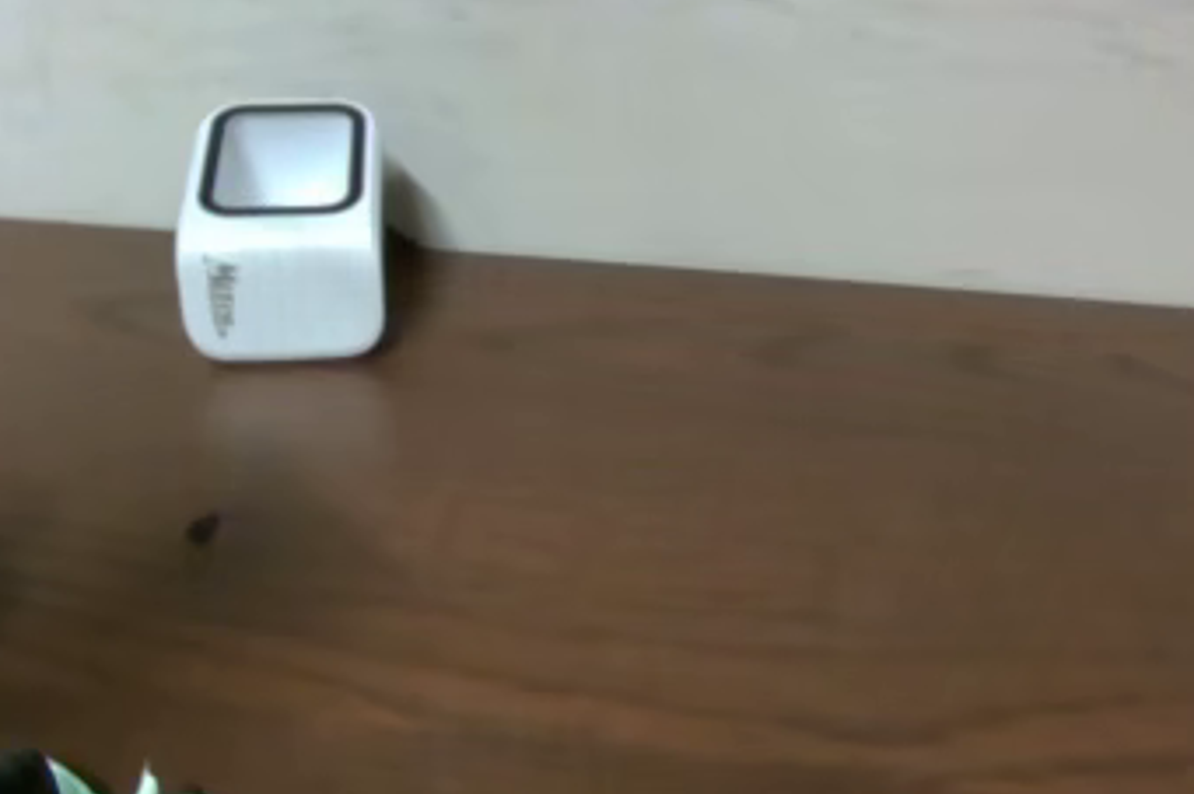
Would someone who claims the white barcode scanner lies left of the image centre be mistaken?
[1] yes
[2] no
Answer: [2]
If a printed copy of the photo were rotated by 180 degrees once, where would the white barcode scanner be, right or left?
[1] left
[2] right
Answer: [2]
